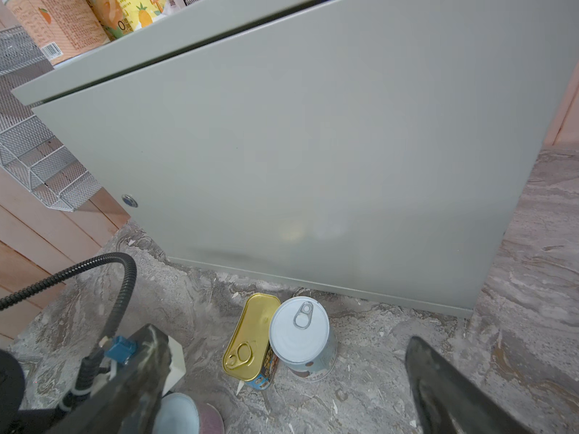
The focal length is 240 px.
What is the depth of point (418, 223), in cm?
22.5
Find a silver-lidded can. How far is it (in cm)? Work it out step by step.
Pixel: (300, 335)
Opposite edges: (272, 350), (332, 329)
Size in the image = sqrt((332 - 272)**2 + (350 - 329)**2) = 64 px
Physical size ~ 7.3 cm
Depth = focal length * physical size / size in the image = 240 * 7.3 / 64 = 27.4 cm
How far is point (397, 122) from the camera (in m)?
0.170
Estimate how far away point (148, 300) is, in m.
0.479
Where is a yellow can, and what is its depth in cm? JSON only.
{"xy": [249, 359], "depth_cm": 29.5}
